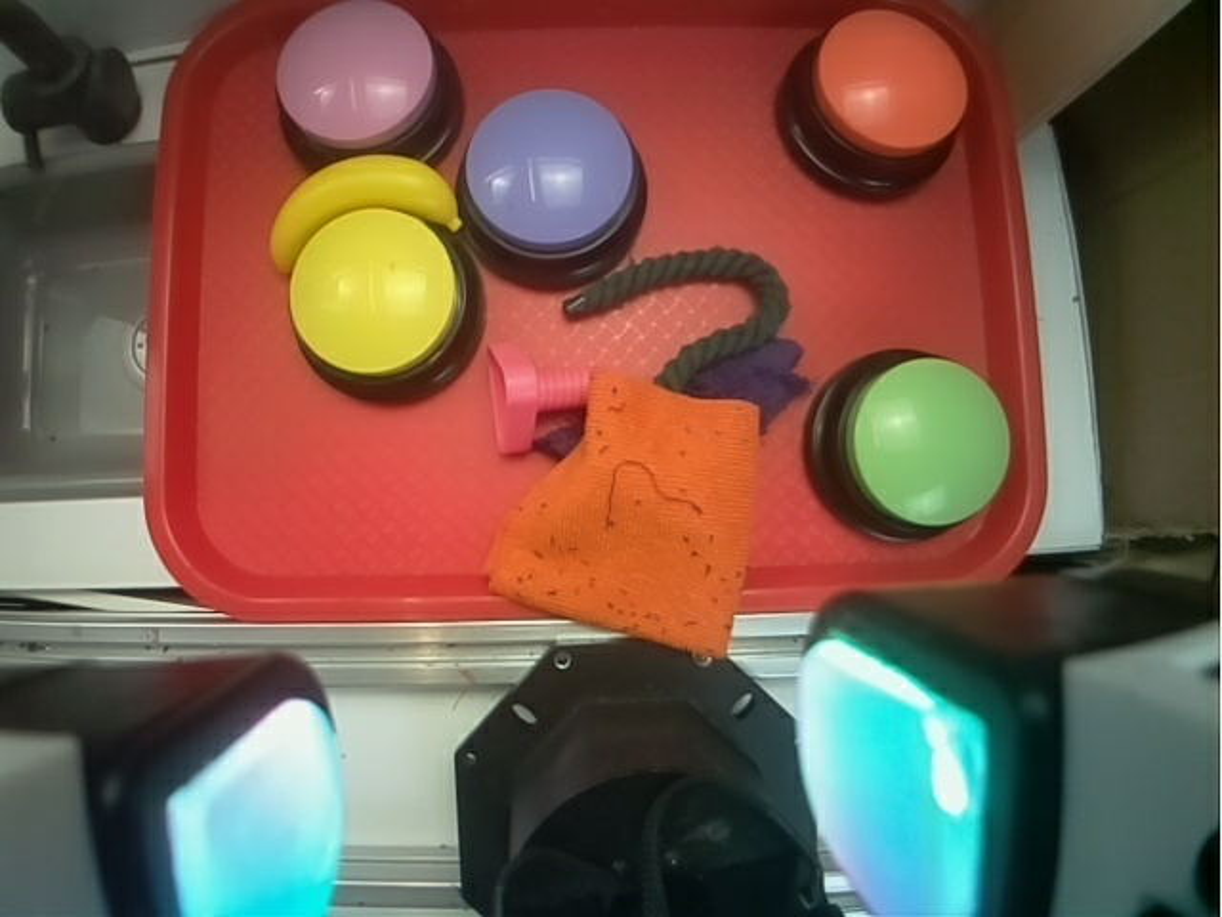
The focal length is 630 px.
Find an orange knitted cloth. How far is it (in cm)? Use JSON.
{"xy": [629, 505], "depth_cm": 24.1}
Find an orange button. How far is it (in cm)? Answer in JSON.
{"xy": [886, 79], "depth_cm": 25.1}
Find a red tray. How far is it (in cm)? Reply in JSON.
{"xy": [212, 497], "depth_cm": 27.3}
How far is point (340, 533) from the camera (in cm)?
27.5
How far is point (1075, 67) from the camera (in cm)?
23.3
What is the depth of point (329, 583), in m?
0.271
